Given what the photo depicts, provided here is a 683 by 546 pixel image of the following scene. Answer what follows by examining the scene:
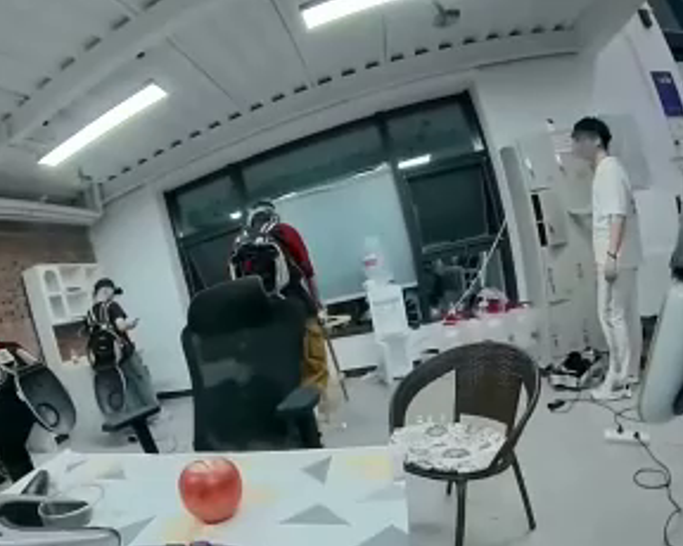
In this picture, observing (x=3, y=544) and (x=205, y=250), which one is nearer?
(x=3, y=544)

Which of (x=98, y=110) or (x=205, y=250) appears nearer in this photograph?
(x=98, y=110)

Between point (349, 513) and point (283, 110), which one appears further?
point (283, 110)

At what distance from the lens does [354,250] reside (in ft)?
13.325

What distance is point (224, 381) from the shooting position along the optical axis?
4.056ft

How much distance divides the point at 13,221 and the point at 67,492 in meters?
3.912

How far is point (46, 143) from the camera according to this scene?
2554 mm

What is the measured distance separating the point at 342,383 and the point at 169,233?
2660 mm

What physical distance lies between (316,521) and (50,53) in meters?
2.868

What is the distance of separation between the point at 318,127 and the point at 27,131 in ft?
9.365

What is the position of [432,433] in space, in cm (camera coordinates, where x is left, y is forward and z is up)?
(-36.2, 130.1, -55.7)

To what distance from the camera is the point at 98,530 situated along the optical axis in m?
0.171

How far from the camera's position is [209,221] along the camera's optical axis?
4190 mm

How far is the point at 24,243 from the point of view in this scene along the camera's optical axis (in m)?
2.887

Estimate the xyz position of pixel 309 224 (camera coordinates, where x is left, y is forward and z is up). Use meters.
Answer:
(0.334, 4.107, 0.533)

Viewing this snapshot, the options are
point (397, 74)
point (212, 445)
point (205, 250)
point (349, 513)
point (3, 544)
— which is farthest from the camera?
point (205, 250)

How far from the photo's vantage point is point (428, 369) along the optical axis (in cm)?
144.1

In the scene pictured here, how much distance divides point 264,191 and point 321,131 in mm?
903

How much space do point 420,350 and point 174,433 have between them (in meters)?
2.427

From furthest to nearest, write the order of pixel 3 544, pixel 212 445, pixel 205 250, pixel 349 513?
pixel 205 250 → pixel 212 445 → pixel 349 513 → pixel 3 544

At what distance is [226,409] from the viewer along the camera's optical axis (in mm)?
1217

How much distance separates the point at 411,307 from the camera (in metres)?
3.998

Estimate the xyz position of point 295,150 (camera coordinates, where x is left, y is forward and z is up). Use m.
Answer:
(0.456, 4.157, 1.371)
